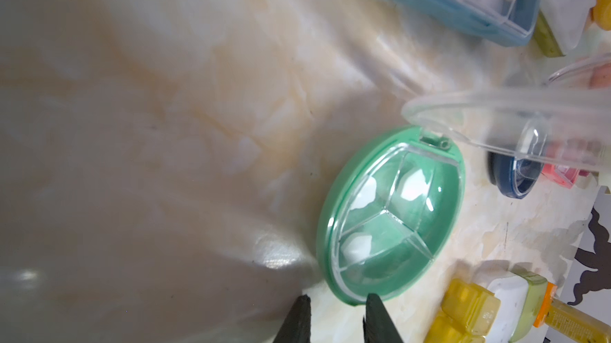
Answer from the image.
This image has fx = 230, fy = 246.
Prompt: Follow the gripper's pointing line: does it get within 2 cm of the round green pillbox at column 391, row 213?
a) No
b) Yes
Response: a

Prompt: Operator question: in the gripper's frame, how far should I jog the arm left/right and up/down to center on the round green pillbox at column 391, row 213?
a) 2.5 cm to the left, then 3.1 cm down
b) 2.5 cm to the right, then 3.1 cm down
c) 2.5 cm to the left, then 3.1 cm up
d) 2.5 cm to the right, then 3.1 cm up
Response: d

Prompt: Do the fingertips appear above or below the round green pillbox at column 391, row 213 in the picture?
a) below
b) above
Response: a

